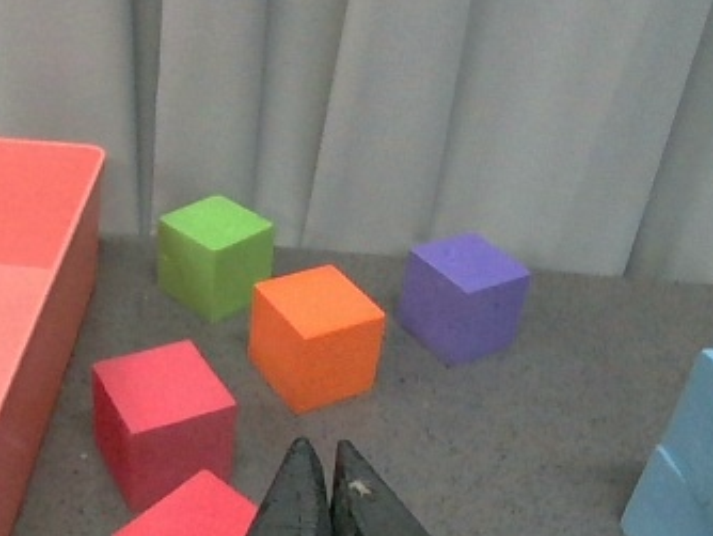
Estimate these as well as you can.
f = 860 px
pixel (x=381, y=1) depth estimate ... 58.4 cm
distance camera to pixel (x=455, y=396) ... 56.8 cm
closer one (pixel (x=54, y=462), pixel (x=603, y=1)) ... pixel (x=54, y=462)
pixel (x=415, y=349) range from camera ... 60.6 cm
